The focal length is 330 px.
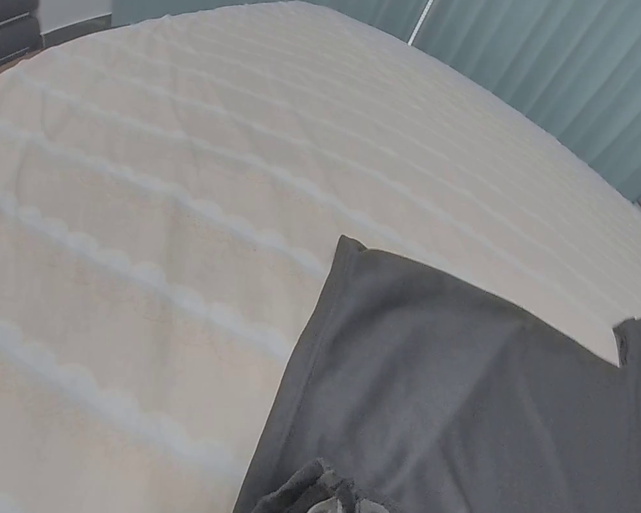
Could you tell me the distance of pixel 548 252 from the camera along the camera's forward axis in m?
0.42

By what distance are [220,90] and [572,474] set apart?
55.2cm

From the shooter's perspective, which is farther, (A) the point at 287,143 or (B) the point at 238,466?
(A) the point at 287,143

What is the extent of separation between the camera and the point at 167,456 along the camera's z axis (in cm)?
14.2

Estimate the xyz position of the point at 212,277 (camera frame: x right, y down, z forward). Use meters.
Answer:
(-0.073, 0.013, 0.224)

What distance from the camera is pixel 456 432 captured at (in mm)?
188

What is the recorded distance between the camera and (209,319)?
0.20 m

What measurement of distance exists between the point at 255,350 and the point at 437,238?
0.736 ft

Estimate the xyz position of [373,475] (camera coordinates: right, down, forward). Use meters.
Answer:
(0.029, 0.121, 0.158)

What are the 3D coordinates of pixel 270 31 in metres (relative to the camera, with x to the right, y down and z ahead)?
(-0.108, -0.480, 0.666)

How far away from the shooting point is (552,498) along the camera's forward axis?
17.1 centimetres

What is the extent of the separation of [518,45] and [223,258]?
157.9cm

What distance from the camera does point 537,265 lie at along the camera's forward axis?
1.257 ft

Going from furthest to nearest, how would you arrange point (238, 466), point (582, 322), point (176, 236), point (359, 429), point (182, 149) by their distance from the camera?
point (582, 322), point (182, 149), point (176, 236), point (359, 429), point (238, 466)

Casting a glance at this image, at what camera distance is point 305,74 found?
52.9cm

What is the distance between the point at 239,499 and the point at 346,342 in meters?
0.12

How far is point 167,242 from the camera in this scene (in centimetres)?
23.0

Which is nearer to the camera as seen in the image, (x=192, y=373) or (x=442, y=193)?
(x=192, y=373)

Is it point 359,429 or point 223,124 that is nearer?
point 359,429

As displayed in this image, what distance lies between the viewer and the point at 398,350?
21.8cm

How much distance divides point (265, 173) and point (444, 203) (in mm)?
210

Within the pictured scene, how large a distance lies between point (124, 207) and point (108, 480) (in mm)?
189

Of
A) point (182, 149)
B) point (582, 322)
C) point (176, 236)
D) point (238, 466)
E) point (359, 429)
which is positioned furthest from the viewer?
point (582, 322)
